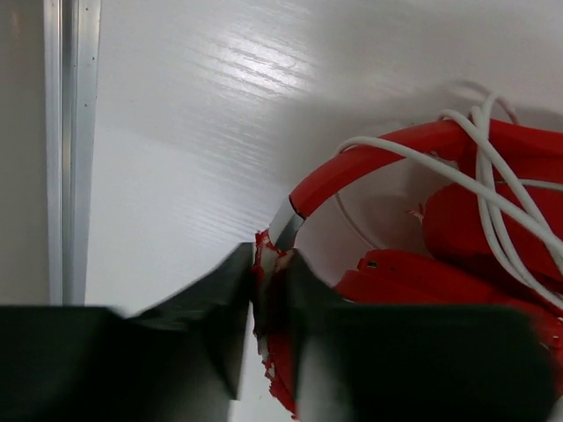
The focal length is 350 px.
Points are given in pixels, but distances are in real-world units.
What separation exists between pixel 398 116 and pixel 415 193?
39mm

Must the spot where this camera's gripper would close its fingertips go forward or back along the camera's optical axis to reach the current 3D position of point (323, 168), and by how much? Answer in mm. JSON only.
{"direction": "back", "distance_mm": 27}

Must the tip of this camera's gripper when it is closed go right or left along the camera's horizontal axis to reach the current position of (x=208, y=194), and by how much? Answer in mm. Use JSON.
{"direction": "left", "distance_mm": 34}

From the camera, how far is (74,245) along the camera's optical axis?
0.738 feet

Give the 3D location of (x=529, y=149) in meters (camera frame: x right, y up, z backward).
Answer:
(0.088, 0.023, -0.121)

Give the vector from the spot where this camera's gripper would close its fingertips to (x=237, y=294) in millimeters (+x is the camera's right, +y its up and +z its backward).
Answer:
(-6, -5, 54)

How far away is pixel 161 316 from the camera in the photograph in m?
0.071

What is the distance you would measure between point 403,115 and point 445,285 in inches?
3.06

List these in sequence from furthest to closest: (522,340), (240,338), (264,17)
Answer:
(264,17) → (240,338) → (522,340)

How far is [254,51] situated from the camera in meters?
0.155

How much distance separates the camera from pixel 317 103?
0.161m

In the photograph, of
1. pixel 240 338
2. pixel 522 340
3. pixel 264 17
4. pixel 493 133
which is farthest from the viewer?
pixel 264 17

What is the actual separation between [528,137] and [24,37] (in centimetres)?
23.4

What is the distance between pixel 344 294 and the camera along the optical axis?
14.6cm

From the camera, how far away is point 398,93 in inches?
6.09

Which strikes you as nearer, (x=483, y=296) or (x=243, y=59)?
(x=483, y=296)

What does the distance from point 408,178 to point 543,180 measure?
0.189 feet

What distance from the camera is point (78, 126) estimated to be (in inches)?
7.47

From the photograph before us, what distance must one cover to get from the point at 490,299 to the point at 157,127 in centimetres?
16.7

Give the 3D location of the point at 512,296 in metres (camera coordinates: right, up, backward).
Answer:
(0.085, -0.030, -0.126)

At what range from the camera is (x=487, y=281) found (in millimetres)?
131

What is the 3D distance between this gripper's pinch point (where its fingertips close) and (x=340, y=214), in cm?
5.2

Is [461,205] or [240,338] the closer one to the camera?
[240,338]

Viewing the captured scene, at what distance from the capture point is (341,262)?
0.636ft

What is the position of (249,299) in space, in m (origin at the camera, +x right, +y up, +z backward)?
(-0.011, -0.030, -0.123)

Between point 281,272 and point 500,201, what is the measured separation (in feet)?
0.255
